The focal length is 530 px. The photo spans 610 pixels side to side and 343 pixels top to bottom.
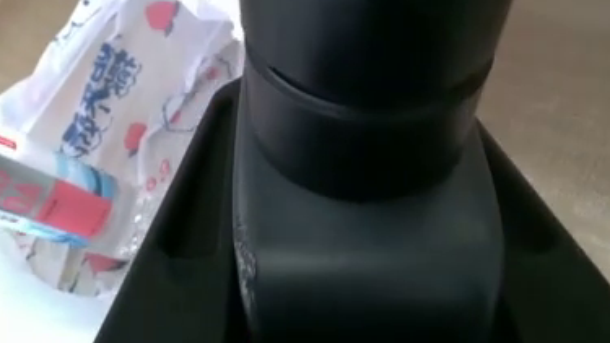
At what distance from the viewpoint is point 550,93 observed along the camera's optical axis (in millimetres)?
312

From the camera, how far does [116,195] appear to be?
38.1 cm

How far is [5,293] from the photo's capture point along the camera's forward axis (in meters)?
0.356

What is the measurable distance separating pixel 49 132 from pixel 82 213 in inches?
4.09

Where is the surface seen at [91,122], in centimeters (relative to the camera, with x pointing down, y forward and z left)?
(-4.1, 42.6, 17.5)

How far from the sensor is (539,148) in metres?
0.303

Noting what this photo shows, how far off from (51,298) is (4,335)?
0.039 meters

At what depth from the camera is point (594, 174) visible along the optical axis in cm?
28.6

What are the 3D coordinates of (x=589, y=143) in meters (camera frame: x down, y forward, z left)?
(-0.016, 0.292, -0.155)

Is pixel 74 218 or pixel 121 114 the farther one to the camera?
pixel 121 114

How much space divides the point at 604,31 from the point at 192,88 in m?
0.290

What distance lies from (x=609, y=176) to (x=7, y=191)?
33.9 centimetres

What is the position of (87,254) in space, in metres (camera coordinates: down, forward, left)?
(0.065, 0.422, 0.174)

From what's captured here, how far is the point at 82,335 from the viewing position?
0.332m

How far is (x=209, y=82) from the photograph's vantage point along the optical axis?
42.0cm

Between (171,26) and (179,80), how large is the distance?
44 millimetres

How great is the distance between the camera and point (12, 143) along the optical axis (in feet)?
1.022

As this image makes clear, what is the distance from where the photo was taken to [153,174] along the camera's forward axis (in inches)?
16.27

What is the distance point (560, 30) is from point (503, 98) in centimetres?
5.7
